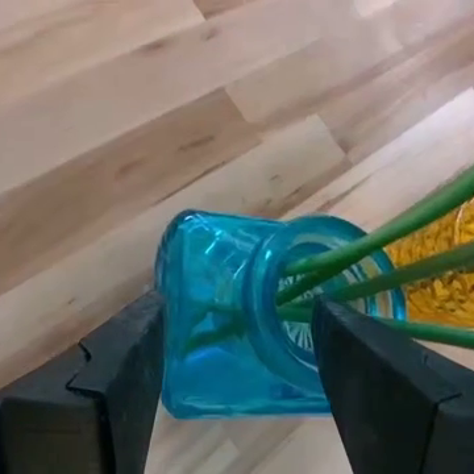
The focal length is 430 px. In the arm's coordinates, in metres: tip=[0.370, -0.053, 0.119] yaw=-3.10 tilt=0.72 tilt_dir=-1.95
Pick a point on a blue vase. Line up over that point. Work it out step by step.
Blue vase: pixel (240, 366)
Going straight down, the gripper lands at: (208, 325)
Gap right in the image ≈ 0.011 m
Gap up in the image ≈ -0.013 m
Image right, in the arm's axes = (cos(yaw), sin(yaw)) = (cos(-3.10), sin(-3.10)) = (-0.999, -0.042)
Image up, in the arm's axes = (-sin(yaw), cos(yaw)) = (0.042, -0.999)
Move = gap right × image right + gap up × image up = 0.011 × (-0.999, -0.042) + (-0.013) × (0.042, -0.999) = (-0.012, 0.013) m
Goal = tip + move = (0.370, -0.053) + (-0.012, 0.013) = (0.358, -0.040) m
Distance to move = √((-0.012)² + 0.013²) = 0.018 m
Lined up before the move (within 0.02 m)? 0.018 < 0.02, so yes
